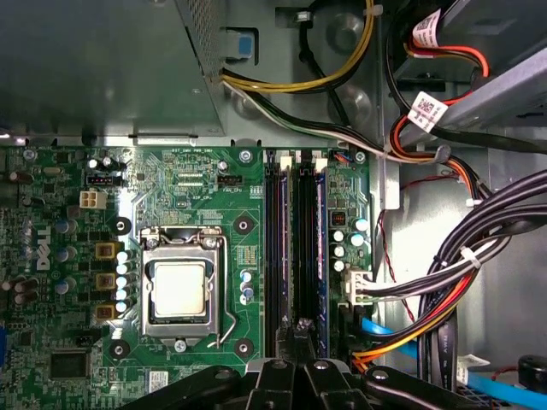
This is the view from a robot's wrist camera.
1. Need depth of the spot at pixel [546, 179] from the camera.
0.150 meters
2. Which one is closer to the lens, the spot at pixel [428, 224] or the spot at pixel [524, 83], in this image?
the spot at pixel [524, 83]
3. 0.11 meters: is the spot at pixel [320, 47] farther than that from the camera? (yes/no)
yes
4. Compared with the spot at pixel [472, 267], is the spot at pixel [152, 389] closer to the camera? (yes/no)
no
